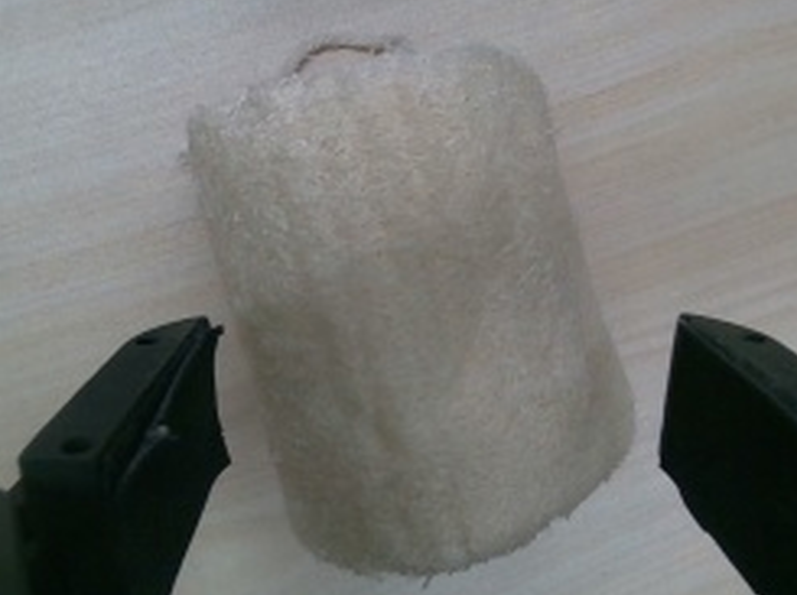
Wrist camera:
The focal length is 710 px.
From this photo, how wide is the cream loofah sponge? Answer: 55 mm
